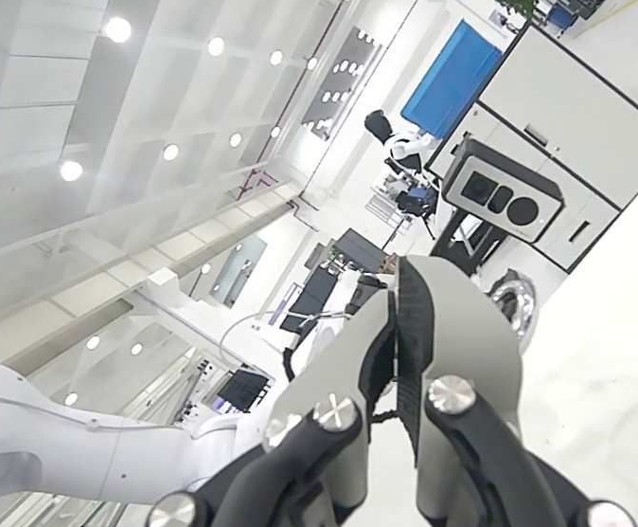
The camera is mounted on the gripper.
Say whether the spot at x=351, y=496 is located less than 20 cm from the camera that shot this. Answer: yes
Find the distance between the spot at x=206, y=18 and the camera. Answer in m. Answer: The camera is 4.58 m from the spot at x=206, y=18.
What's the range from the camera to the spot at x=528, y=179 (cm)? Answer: Depth: 25 cm.
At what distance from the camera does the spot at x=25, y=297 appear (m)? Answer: Roughly 4.60 m from the viewpoint.
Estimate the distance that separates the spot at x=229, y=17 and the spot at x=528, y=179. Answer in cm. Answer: It comes to 531 cm.
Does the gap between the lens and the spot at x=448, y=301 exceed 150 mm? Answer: no
